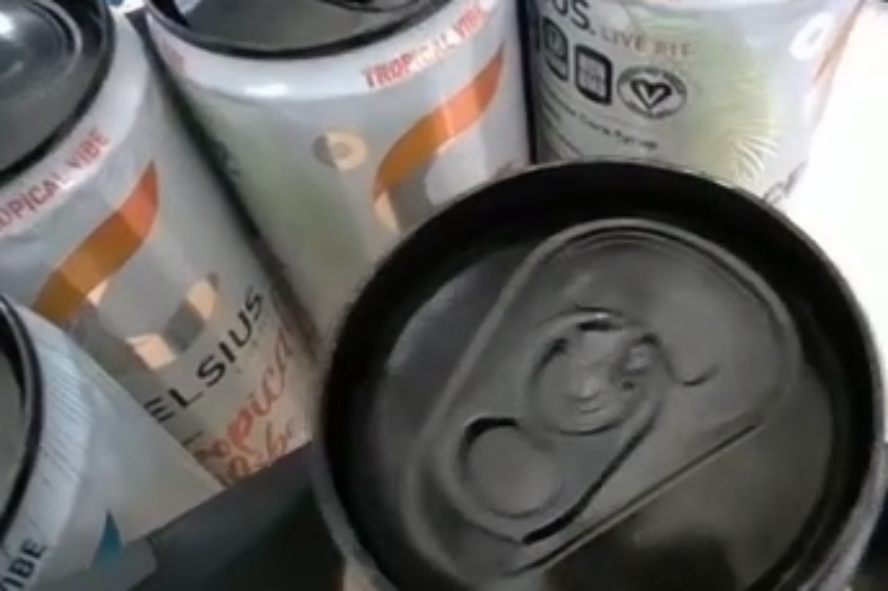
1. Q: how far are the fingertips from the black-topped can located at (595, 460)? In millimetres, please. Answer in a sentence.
The distance from the fingertips to the black-topped can located at (595, 460) is 24 mm.
